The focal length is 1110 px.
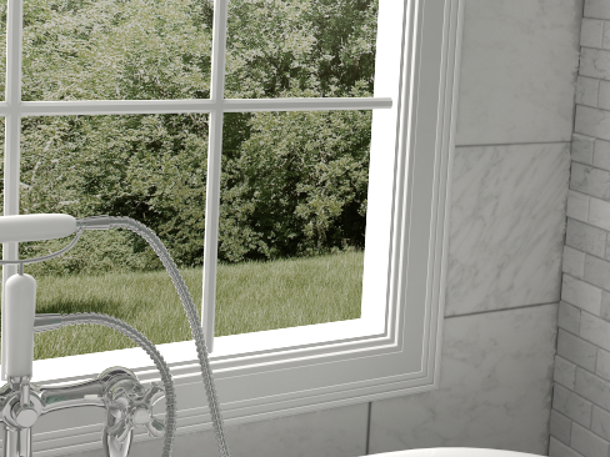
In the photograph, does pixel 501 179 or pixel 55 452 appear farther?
pixel 501 179

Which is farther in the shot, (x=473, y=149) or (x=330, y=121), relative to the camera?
(x=330, y=121)

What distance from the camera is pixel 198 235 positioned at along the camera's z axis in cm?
779

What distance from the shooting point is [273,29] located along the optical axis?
7650 millimetres

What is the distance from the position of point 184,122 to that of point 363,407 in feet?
17.4

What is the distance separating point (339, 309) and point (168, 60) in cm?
232

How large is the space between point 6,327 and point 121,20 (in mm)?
5545

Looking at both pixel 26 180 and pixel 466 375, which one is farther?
pixel 26 180

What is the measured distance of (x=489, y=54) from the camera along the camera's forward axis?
237cm

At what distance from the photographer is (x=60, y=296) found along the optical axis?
24.5ft

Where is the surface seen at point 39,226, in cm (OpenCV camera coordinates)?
(-43, -1, 186)

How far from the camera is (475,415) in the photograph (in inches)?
102

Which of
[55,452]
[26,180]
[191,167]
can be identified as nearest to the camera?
[55,452]

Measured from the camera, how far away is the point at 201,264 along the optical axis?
309 inches

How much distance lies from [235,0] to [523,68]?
5.29 metres

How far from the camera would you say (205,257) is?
223cm

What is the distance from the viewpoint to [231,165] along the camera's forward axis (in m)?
7.77

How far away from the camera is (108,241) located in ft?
24.7

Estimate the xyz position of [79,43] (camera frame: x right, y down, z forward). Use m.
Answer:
(-1.43, -1.18, 7.10)

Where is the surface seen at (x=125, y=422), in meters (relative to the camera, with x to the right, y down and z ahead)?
(-0.29, 0.31, 1.90)

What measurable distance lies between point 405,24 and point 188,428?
919 millimetres

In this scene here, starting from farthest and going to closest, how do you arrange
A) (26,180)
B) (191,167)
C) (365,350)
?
(191,167), (26,180), (365,350)

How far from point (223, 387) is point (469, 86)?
809mm
